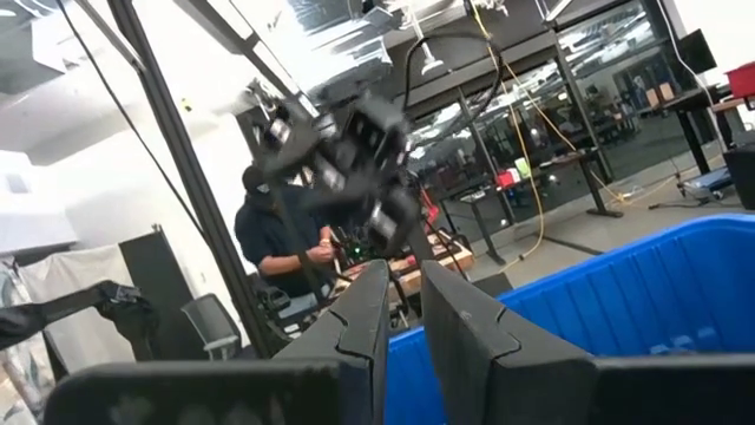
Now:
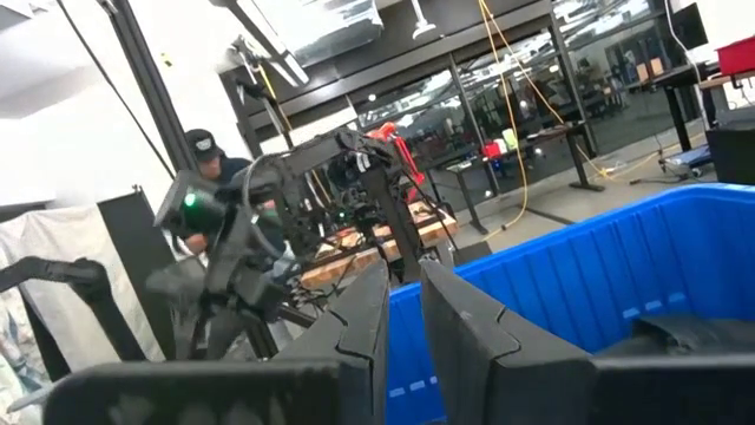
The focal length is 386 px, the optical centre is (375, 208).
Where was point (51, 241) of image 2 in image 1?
[73, 282]
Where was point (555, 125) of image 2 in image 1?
[567, 153]
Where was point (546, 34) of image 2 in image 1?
[553, 64]
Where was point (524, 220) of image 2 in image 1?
[542, 248]
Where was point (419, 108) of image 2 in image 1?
[430, 140]
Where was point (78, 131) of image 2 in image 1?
[102, 175]
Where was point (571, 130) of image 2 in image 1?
[584, 157]
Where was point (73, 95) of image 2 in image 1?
[99, 140]
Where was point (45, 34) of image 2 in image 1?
[75, 86]
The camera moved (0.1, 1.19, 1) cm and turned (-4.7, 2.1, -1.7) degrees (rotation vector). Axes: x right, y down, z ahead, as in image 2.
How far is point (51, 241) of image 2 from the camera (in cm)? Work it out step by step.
In image 1: (73, 282)
Lens distortion: small
Without the rotation = (73, 282) rotated by (4.7, -2.1, 1.7) degrees = (52, 242)
Shift in x = 52 − 51 = 1 px, too small to triangulate
Depth by eye ≈ 287.4 cm
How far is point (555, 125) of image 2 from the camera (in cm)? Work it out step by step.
In image 1: (567, 153)
Lens distortion: small
Without the rotation = (567, 153) rotated by (4.7, -2.1, 1.7) degrees = (554, 127)
Shift in y = 127 − 125 = 2 px, too small to triangulate
Depth by eye ≈ 475.6 cm
